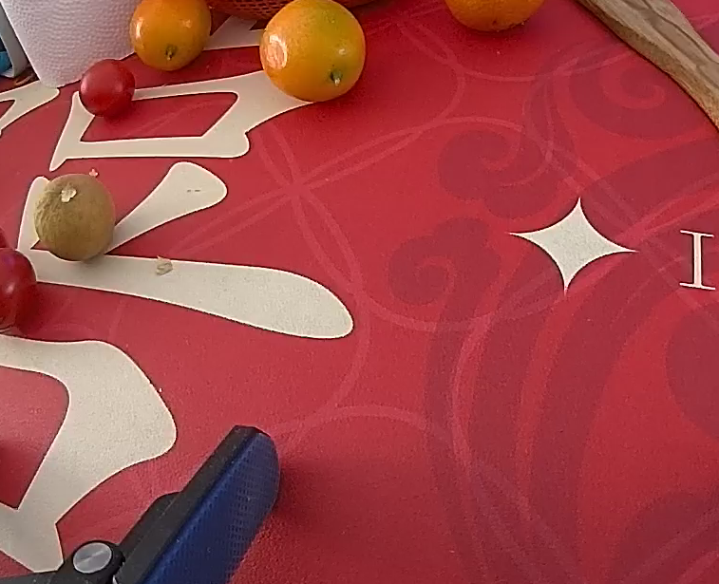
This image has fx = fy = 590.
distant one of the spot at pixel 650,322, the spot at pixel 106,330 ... the spot at pixel 106,330
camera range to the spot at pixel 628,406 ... 111 mm
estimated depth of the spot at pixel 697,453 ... 102 mm
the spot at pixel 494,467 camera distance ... 112 mm
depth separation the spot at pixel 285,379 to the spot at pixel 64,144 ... 80 mm
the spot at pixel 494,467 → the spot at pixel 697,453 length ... 42 mm
